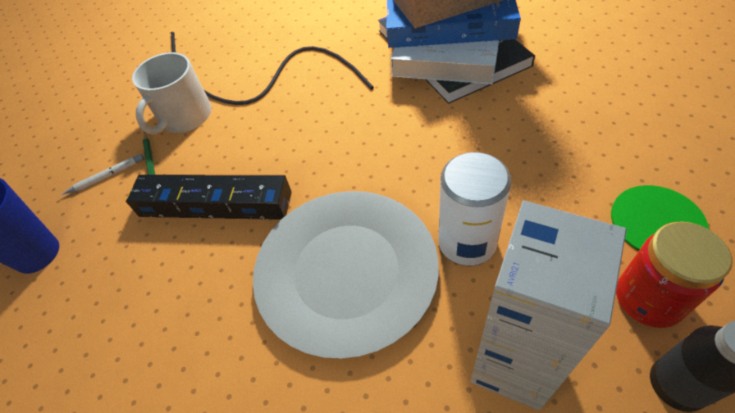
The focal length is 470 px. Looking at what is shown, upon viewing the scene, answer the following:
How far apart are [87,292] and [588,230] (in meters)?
0.546

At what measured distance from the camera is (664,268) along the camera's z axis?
397 millimetres

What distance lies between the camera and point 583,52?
2.339 feet

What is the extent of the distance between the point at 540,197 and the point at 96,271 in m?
0.547

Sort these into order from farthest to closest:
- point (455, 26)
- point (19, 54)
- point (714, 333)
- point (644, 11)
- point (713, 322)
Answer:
point (19, 54) → point (644, 11) → point (455, 26) → point (713, 322) → point (714, 333)

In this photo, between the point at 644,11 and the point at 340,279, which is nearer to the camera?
the point at 340,279

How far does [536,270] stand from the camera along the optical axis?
11.21 inches

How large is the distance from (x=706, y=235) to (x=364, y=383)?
33.7 cm

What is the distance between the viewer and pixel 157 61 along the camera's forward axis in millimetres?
688

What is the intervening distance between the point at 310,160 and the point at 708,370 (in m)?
0.481

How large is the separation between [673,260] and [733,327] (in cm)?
6.7

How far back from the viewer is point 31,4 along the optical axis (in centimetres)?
98.5

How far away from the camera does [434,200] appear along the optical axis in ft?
1.906

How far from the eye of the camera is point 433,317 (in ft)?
1.617

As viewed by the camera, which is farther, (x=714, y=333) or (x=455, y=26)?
(x=455, y=26)

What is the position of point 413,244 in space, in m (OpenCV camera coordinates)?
(0.053, 0.043, 0.534)

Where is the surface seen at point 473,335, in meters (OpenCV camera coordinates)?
(0.108, 0.132, 0.477)

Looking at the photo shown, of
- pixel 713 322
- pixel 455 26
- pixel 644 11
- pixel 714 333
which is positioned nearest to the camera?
pixel 714 333

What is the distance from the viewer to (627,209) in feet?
1.771

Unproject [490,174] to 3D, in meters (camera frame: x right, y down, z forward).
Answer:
(0.116, -0.031, 0.442)

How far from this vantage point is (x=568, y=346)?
30.3 cm

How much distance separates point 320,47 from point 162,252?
42.7cm

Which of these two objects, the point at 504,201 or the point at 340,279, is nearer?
the point at 504,201
